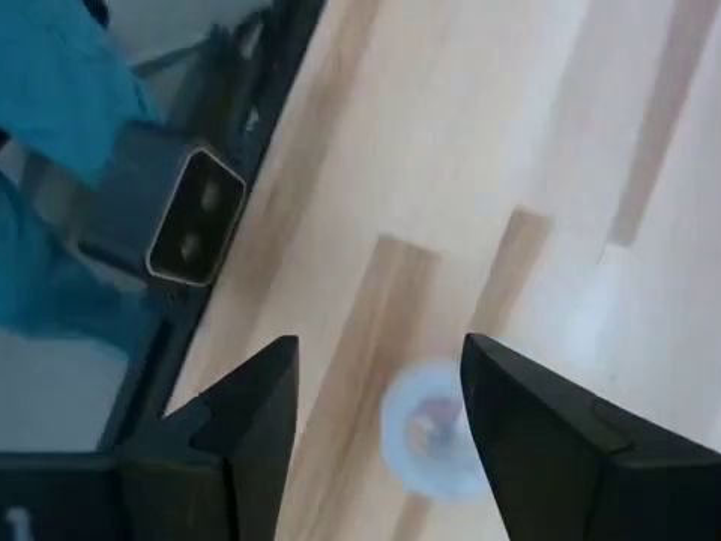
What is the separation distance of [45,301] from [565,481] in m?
0.668

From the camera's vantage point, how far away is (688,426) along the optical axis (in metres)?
0.178

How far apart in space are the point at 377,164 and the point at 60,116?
479 millimetres

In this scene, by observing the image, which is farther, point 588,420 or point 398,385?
point 398,385

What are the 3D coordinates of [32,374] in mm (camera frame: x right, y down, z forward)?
(-660, 210, 937)

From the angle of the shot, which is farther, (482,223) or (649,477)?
(482,223)

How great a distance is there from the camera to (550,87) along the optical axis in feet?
0.639

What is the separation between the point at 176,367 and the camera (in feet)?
0.638

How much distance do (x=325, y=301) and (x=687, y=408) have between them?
5.37 inches

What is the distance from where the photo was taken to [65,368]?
0.933 m

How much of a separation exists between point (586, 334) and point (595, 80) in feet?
0.322

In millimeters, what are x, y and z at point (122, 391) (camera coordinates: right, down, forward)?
(-101, 51, 200)

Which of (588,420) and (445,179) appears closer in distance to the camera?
(588,420)

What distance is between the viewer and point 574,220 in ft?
0.619

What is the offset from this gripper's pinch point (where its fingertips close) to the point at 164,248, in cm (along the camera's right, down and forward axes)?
(-6.6, -2.6, 4.1)

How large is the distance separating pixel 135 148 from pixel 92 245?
0.033m

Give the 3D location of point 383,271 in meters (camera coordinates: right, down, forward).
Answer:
(0.009, 0.000, 0.193)

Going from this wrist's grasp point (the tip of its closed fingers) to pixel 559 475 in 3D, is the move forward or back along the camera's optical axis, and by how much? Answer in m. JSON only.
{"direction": "back", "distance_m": 0.040}

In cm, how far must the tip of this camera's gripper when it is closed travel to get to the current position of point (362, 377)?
8.3

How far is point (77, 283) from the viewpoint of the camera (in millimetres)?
616

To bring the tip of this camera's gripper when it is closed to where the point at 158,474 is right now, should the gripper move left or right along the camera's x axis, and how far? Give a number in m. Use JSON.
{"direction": "left", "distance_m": 0.021}

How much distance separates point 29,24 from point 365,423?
57.1 cm

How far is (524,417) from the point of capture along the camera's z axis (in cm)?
7.9

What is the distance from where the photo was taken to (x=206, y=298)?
19.7 cm

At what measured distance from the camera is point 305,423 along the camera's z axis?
0.620ft
